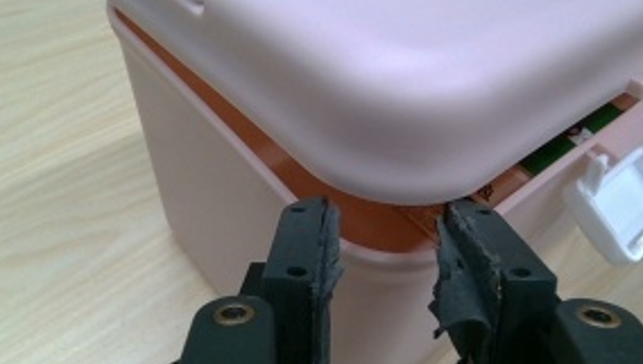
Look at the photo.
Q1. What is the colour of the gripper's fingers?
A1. The gripper's fingers are black.

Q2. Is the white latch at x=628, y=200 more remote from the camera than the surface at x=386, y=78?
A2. yes

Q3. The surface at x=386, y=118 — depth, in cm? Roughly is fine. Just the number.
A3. 9

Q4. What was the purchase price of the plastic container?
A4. The purchase price of the container cannot be determined from the photo.

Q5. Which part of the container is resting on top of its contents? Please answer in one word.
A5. Lid

